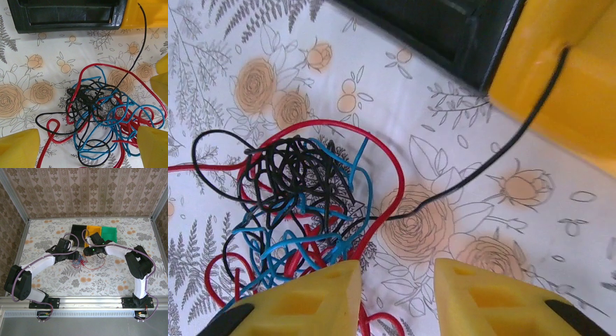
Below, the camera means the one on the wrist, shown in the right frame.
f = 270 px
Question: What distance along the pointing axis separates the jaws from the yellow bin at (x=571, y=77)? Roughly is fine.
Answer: about 1 centimeter

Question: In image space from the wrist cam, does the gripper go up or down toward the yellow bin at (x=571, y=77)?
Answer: up

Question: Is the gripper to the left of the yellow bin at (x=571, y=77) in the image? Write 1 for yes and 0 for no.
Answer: 1

